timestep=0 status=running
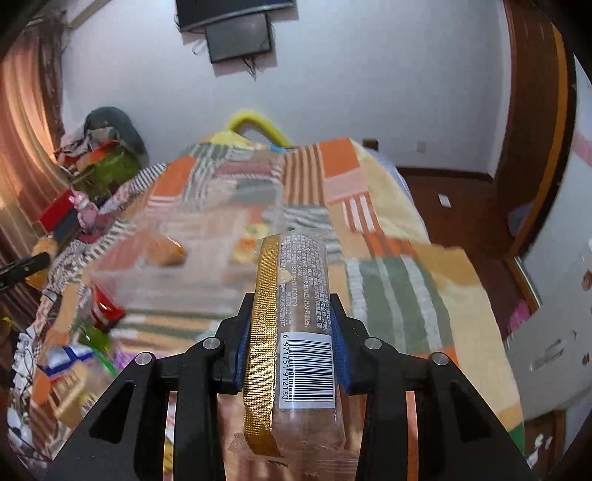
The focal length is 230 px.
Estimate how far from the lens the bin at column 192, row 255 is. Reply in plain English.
The camera is 32.8 cm from the bin at column 192, row 255.
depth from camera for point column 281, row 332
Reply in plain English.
Depth: 8.8 cm.
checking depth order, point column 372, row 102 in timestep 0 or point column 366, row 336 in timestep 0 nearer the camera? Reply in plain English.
Point column 366, row 336 in timestep 0 is nearer.
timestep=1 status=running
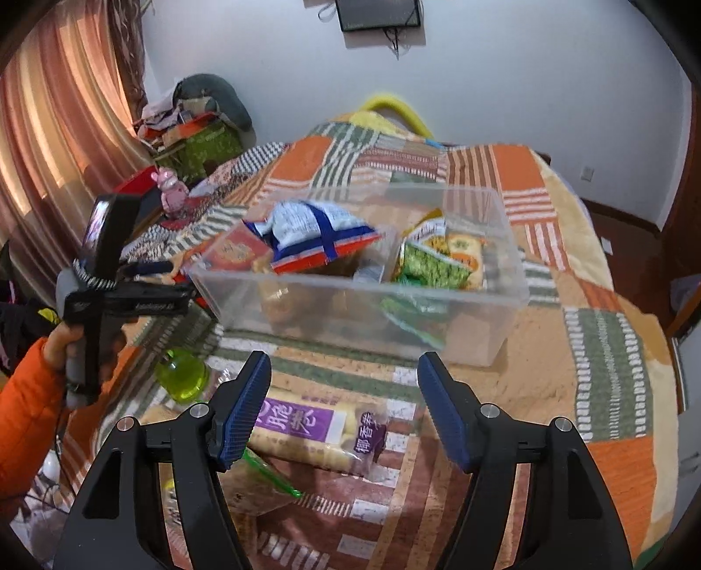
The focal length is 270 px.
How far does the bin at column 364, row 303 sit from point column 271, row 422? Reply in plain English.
Approximately 9.3 cm.
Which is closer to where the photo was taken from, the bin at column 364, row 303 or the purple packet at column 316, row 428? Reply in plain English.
Closer: the purple packet
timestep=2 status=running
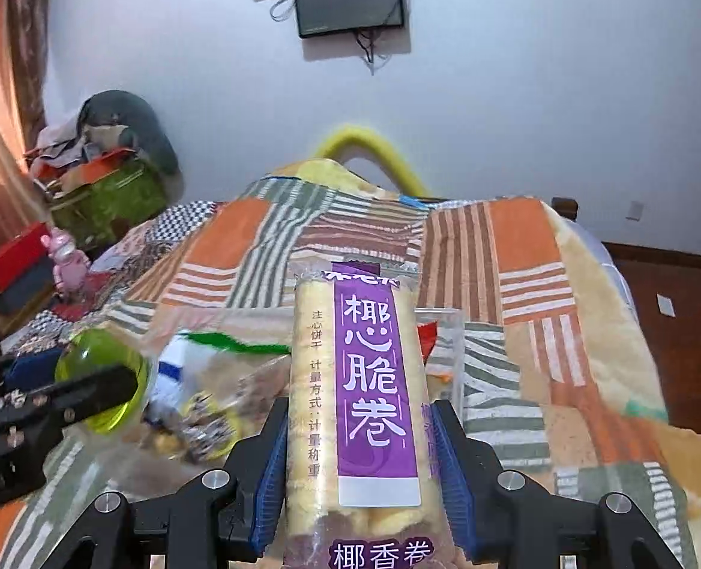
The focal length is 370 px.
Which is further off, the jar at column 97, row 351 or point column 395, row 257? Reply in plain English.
My answer is point column 395, row 257.
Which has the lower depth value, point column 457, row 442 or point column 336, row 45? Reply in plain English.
That would be point column 457, row 442.
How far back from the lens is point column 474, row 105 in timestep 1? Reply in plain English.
104.4 cm or so.
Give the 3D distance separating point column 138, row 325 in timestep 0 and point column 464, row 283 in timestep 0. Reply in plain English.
Approximately 41.3 cm.
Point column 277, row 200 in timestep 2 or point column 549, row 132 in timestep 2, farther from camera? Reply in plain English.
That's point column 549, row 132 in timestep 2.
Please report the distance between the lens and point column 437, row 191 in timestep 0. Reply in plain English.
The depth is 140.2 cm.
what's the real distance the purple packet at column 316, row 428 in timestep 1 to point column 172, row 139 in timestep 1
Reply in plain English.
Close to 167.0 cm.
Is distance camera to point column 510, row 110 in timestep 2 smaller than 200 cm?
yes
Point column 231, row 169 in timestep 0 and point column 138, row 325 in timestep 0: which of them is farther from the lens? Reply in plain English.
I think point column 231, row 169 in timestep 0.
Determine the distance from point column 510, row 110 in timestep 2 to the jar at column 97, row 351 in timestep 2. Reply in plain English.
About 149.7 cm.
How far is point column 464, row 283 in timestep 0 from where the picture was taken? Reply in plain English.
I'd say 22.1 cm.
